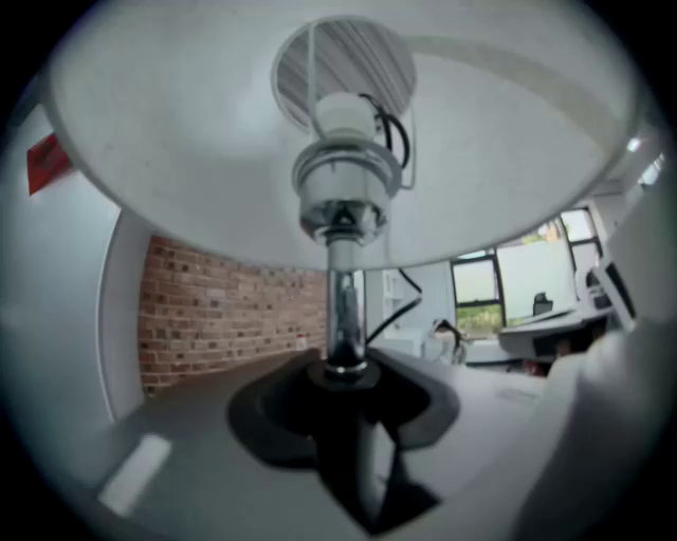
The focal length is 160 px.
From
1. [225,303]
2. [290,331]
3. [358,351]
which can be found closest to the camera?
[358,351]

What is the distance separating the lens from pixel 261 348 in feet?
3.050

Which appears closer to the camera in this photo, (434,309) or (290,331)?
(290,331)

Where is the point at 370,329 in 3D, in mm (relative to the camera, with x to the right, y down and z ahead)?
(387, 738, 1900)

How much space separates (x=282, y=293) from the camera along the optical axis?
44.69 inches

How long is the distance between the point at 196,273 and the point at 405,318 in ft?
9.370

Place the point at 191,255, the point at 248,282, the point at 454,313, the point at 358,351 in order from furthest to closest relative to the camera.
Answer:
1. the point at 454,313
2. the point at 248,282
3. the point at 191,255
4. the point at 358,351

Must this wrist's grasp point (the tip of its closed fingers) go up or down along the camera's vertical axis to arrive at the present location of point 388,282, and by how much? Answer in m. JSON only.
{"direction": "down", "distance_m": 0.113}

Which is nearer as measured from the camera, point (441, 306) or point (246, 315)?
point (246, 315)

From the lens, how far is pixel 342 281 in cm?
9.0

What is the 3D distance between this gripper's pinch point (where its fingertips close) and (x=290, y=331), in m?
1.169

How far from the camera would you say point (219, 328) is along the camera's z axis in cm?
74.5

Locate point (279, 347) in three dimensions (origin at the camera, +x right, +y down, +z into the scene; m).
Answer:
(-0.430, 0.553, 1.038)

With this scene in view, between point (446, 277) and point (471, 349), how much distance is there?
4.298 ft

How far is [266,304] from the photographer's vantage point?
1.012 meters

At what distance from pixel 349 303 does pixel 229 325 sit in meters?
1.009

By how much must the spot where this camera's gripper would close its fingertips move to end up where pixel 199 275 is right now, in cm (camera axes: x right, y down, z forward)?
(-76.9, -2.7, 58.9)

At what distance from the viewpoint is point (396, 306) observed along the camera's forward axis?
8.840 feet

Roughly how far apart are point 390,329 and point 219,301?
1.978 meters

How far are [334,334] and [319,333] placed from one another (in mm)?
1413

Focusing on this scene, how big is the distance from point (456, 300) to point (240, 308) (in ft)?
10.817

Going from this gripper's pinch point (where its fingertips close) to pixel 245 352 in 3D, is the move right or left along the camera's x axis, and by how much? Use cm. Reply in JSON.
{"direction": "left", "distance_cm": 59.0}

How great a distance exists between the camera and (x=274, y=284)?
3.577 ft

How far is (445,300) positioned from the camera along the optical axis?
2.431m

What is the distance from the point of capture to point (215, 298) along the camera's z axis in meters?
0.755

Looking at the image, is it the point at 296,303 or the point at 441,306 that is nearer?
the point at 296,303

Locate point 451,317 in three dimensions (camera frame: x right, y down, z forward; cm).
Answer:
(189.3, 80.5, 232.8)
